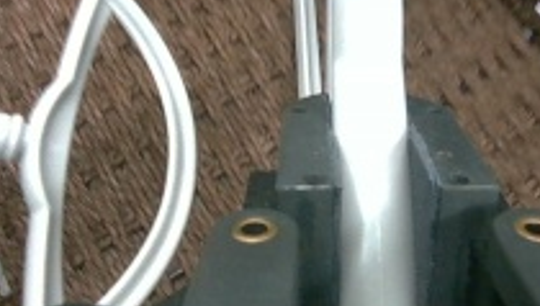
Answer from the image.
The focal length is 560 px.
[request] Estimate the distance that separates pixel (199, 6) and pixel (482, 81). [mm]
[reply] 134 mm.
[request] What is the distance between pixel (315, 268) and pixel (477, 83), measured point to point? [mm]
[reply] 187 mm.
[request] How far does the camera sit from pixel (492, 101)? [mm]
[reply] 236 mm.
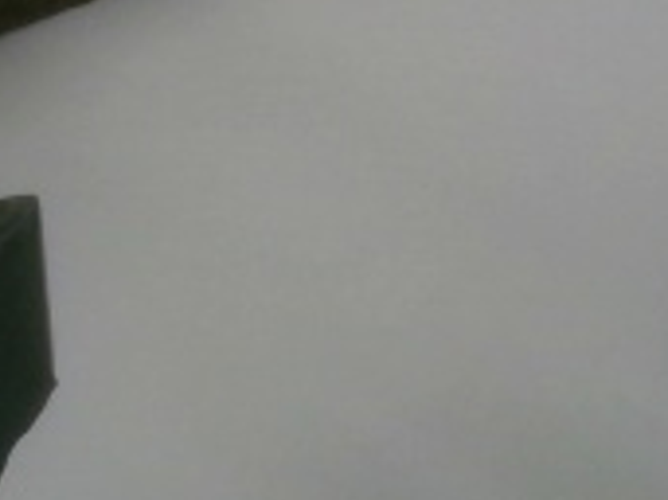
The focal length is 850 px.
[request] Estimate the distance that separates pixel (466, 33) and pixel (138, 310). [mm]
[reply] 206 mm.
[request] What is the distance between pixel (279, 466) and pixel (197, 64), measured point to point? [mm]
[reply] 205 mm.
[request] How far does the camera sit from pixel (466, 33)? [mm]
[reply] 383 mm.
